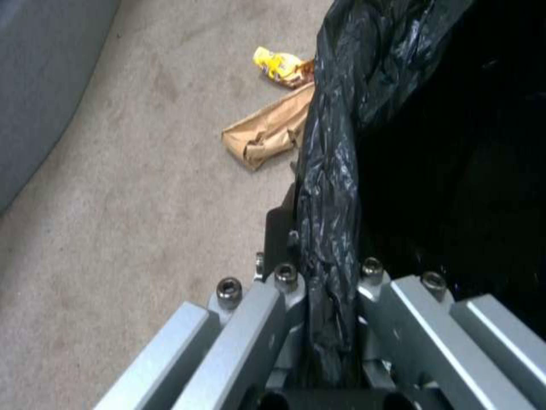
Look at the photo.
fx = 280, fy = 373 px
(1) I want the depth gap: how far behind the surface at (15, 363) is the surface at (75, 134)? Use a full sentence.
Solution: From the viewpoint, the surface at (75, 134) is farther than the surface at (15, 363) by approximately 0.197 m.
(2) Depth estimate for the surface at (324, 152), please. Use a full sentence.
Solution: The range from the camera to the surface at (324, 152) is 0.115 m.
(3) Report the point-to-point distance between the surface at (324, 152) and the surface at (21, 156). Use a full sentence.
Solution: The estimated distance from the surface at (21, 156) to the surface at (324, 152) is 0.666 m.
